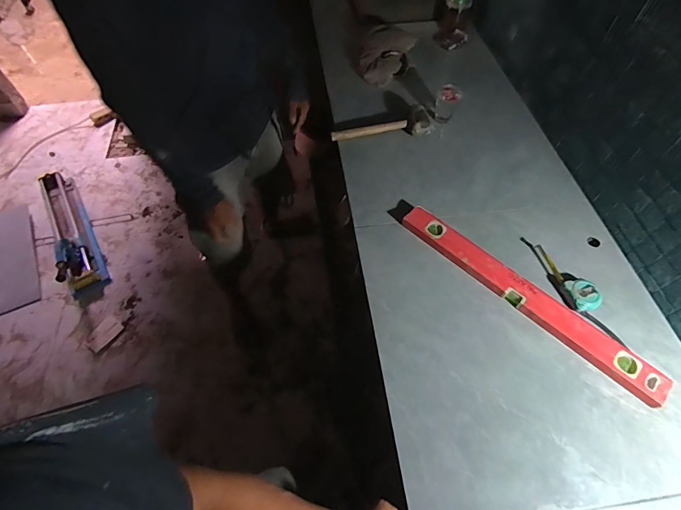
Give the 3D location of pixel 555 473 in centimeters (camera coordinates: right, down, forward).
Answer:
(35.4, 36.1, 59.4)

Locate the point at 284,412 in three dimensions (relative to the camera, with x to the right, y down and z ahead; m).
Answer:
(-0.209, 0.588, 1.345)

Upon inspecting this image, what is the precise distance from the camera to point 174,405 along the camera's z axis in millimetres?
1413

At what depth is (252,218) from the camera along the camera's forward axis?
5.489 feet

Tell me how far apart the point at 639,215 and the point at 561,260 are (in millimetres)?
174

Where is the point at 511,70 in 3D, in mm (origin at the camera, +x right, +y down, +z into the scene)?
(546, -592, 1153)

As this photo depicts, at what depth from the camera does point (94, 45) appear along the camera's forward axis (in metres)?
0.666

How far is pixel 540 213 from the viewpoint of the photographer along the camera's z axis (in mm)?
879

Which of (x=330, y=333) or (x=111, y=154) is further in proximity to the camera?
(x=111, y=154)

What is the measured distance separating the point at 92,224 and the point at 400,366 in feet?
5.837

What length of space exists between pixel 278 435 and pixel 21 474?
49.77 inches

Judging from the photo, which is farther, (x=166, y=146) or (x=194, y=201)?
(x=194, y=201)

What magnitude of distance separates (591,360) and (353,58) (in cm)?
111.2

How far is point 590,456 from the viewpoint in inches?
23.82

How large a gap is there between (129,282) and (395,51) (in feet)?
4.838

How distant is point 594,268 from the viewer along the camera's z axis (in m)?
0.805

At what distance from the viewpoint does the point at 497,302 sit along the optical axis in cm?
75.2

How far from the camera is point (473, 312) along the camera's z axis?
0.743m

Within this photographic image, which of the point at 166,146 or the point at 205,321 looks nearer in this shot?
the point at 166,146

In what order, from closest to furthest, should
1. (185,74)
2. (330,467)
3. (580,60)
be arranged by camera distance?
(185,74), (580,60), (330,467)

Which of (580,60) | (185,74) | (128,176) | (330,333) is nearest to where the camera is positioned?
(185,74)

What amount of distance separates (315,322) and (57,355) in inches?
42.19

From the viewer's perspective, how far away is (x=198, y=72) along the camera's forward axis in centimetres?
78.9
